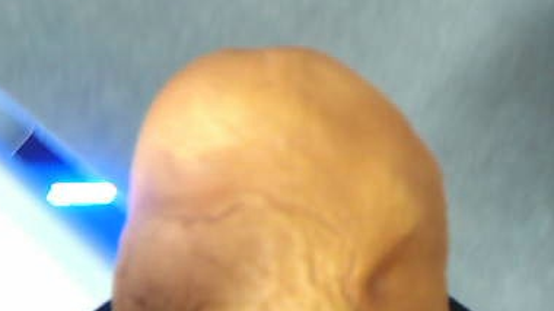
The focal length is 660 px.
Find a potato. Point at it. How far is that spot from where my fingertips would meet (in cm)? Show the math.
Where the fingertips would meet: at (290, 298), depth ~ 13.4 cm
Potato: at (280, 263), depth ~ 8.5 cm
Forward = object depth - fingertip depth = 8.5 - 13.4 = -4.9 cm
Right of the fingertips ~ -0.1 cm
Down from the fingertips ~ -1.4 cm
Total distance = sqrt(forward**2 + right**2 + down**2) = sqrt((-4.9)**2 + (-0.1)**2 + (-1.4)**2) = 5.1 cm
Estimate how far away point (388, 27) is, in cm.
29.9
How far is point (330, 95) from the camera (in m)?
0.095
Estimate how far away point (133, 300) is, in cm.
9.4
